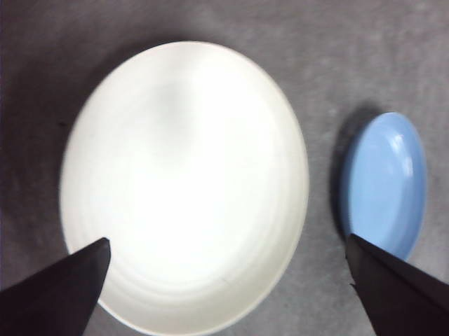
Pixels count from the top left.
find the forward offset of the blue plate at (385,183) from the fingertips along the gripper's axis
28.5 cm.

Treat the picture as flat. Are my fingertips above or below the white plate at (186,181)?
Below.

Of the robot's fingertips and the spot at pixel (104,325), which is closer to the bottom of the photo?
The spot at pixel (104,325).

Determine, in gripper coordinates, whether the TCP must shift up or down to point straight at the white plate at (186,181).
Down.

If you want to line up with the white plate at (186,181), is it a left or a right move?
Left.

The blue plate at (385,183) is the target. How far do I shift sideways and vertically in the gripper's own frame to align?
Right by 20.4 cm / down by 9.5 cm.

